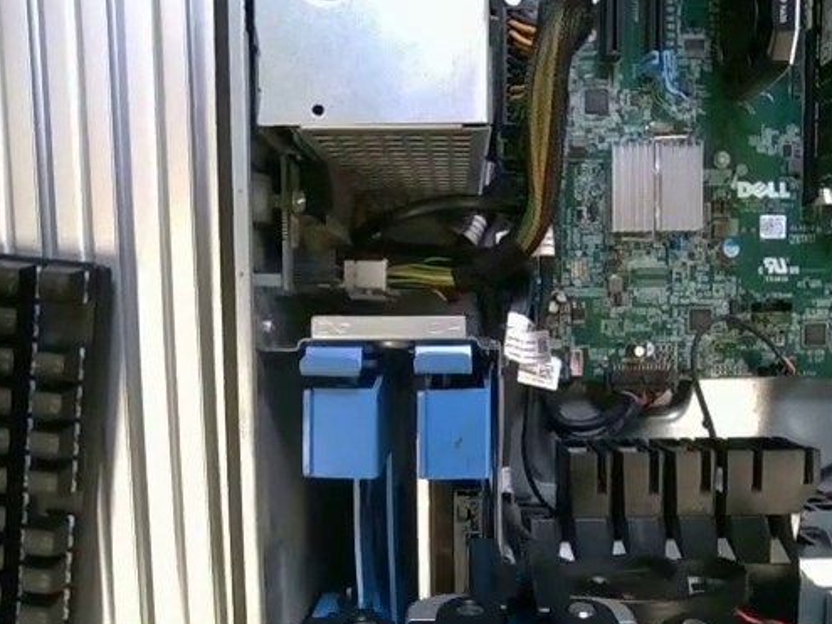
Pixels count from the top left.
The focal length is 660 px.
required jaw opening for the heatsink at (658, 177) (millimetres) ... 43
